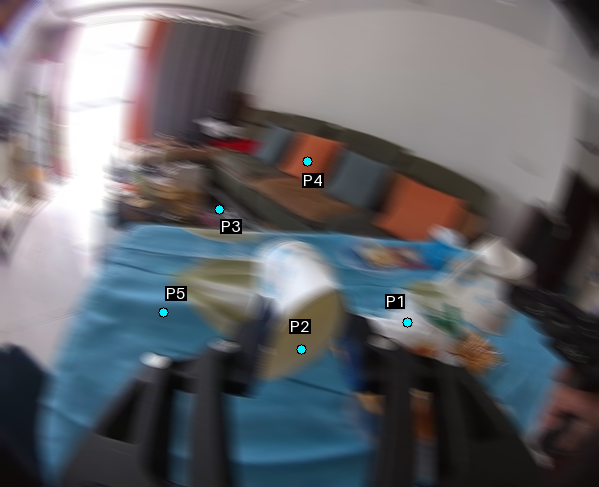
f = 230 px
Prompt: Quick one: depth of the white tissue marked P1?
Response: 7.6 inches

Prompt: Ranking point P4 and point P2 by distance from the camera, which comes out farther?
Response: Point P4

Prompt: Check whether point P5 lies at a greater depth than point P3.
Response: No

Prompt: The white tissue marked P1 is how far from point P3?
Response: 38.0 inches

